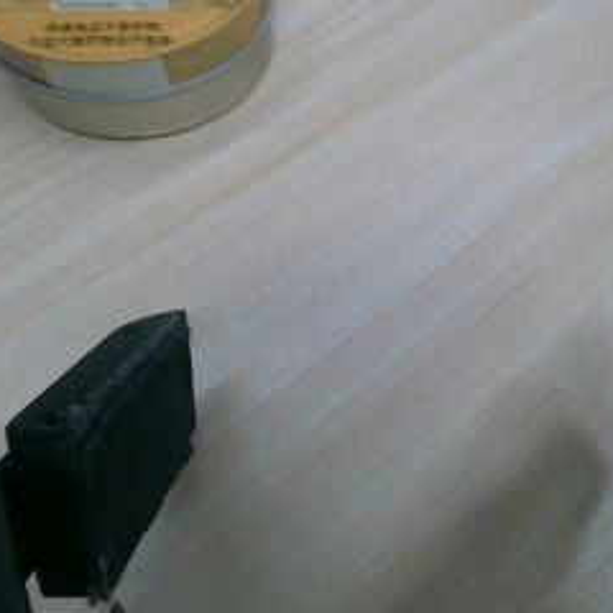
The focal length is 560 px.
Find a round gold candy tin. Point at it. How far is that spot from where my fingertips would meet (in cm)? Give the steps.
Where the fingertips would meet: at (410, 343), depth: about 11.4 cm
Round gold candy tin: at (126, 70), depth: about 11.7 cm
Ahead = object depth - fingertip depth = 11.7 - 11.4 = 0.3 cm
Right of the fingertips: about -6.0 cm
Down from the fingertips: about -5.8 cm
Total distance = sqrt(ahead^2 + right^2 + down^2) = sqrt(0.3^2 + (-6.0)^2 + (-5.8)^2) = 8.4 cm
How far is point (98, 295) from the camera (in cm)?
11.8
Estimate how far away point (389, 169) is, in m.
0.136
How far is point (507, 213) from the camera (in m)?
0.132
